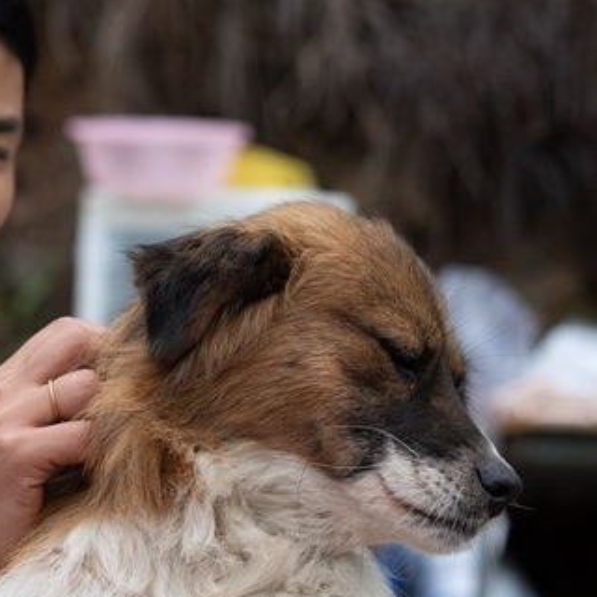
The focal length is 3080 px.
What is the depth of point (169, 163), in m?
2.798
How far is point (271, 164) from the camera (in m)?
3.127
